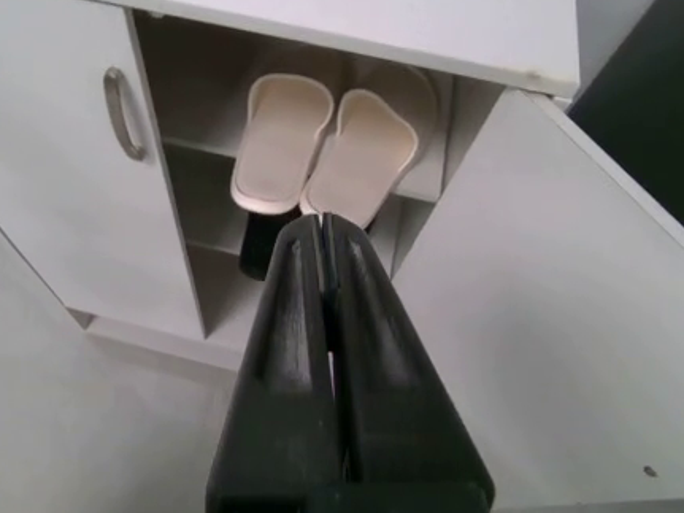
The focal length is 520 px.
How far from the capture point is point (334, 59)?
547 millimetres

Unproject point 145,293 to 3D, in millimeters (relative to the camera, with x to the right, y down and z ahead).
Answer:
(-303, 56, 770)

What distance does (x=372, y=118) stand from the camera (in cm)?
50.1

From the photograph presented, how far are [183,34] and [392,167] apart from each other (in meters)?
0.270

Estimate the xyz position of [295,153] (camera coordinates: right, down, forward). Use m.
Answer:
(-0.045, -0.097, 0.490)

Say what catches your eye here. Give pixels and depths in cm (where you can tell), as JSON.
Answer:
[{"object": "white slippers", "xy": [326, 143], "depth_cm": 50.4}, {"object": "black slippers", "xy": [254, 250]}, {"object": "open door", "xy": [589, 308]}]

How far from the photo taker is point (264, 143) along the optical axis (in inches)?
19.27

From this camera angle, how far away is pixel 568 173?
0.344m

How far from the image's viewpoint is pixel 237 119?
0.535 metres

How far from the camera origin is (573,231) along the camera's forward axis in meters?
0.365

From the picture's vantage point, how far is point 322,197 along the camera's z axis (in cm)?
48.4

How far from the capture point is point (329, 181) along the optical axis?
48.7 cm
